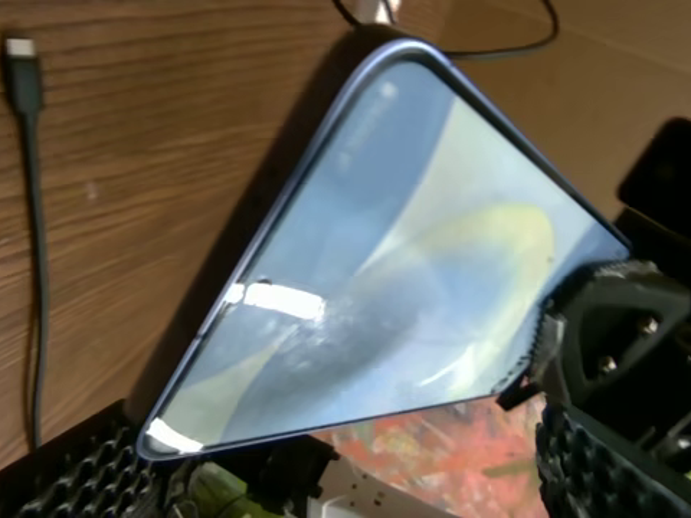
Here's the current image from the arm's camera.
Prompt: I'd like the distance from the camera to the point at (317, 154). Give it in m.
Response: 0.063 metres, roughly.

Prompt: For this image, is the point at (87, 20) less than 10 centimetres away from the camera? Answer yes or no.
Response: No.

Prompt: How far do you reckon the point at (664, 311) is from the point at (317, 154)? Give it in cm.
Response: About 17.2 centimetres apart.

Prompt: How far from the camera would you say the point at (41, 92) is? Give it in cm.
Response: About 18.1 centimetres from the camera.

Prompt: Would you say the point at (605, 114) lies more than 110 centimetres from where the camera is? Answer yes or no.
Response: No.

